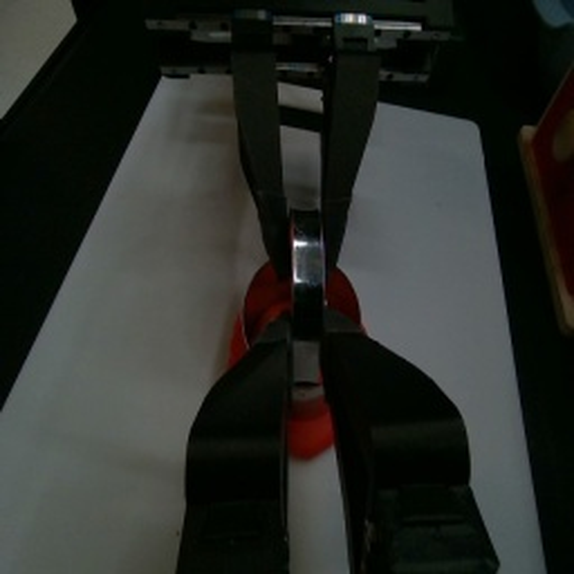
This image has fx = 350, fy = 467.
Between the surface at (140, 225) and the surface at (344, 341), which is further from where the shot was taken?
The surface at (140, 225)

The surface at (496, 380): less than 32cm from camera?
Yes

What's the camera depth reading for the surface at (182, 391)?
19.6cm

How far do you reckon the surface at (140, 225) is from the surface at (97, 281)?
4.0cm

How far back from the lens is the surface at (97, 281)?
22.2cm

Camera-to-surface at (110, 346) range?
20.4cm

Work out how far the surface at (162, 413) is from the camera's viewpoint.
19.0cm

